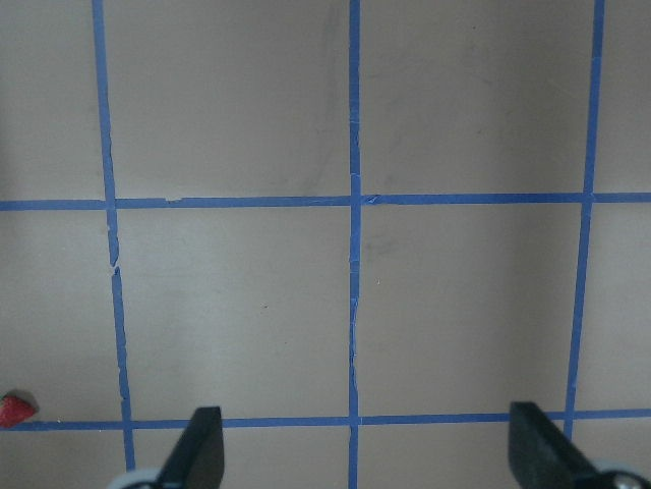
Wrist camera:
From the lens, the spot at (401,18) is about 446 mm away.
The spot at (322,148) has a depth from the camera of 464 mm.
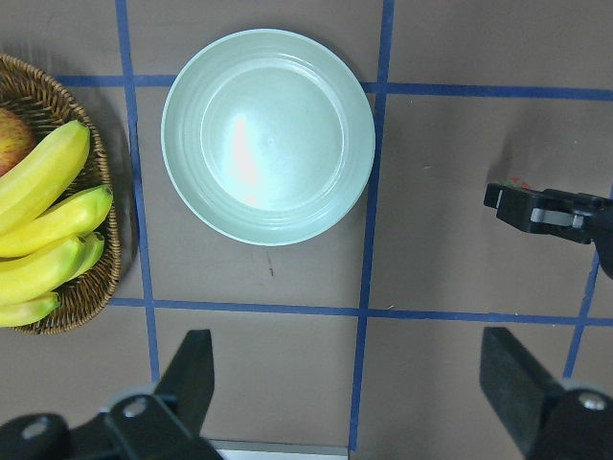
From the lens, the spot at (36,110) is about 425 mm away.
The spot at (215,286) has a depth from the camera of 487 mm.
